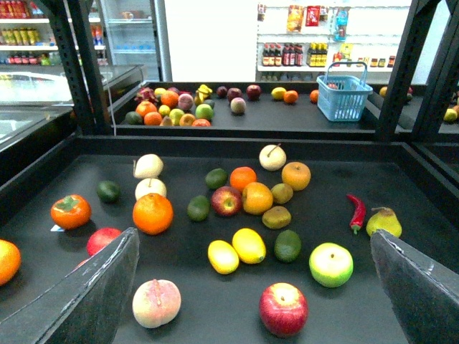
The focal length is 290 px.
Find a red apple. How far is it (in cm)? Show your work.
Position in the image: (283, 309)
Edge pixels: (259, 310), (308, 310)
Span in pixels = 308 − 259 = 49 px
Real span ≈ 8.0 cm
Distance = focal length × real span / span in pixels = 290 × 8.0 / 49 = 47.3 cm
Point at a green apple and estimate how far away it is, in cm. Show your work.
Position in the image: (330, 264)
Edge pixels: (318, 282), (343, 247)
Span in pixels = √((343 − 318)² + (282 − 247)²) = 43 px
Real span ≈ 8.9 cm
Distance = focal length × real span / span in pixels = 290 × 8.9 / 43 = 60.0 cm
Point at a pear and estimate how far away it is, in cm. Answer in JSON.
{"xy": [385, 221], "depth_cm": 65.7}
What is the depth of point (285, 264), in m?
0.622
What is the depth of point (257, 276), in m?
0.597
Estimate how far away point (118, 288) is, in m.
0.086
